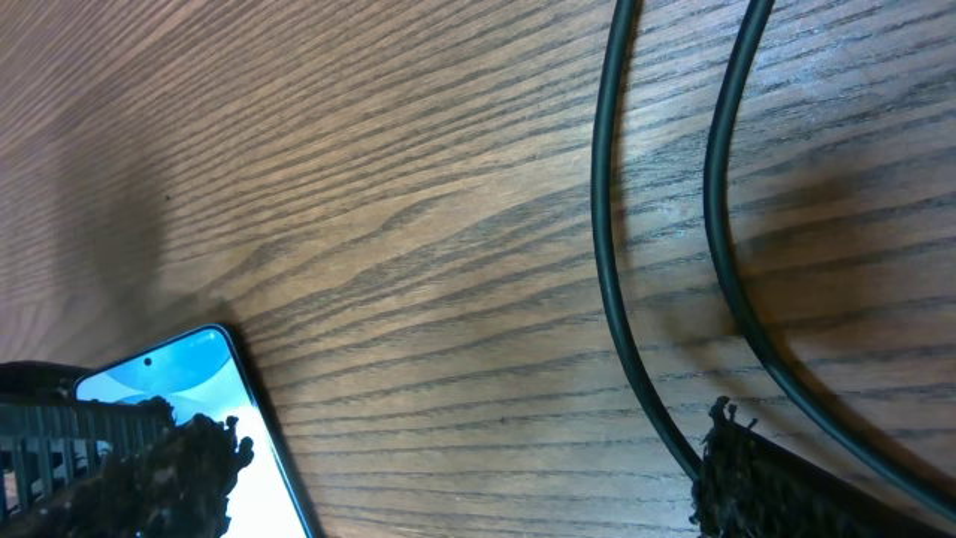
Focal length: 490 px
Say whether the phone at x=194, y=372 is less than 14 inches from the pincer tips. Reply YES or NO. YES
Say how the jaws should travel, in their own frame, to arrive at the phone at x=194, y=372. left: 4.8 inches, down: 2.3 inches, forward: 3.9 inches
